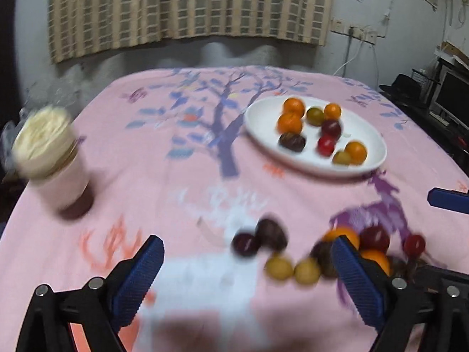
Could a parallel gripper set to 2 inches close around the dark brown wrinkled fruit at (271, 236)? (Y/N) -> Y
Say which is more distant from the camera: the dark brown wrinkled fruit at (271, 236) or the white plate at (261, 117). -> white plate
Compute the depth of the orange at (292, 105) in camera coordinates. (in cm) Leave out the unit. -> 39.0
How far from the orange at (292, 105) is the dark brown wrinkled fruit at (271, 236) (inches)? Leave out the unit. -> 11.0
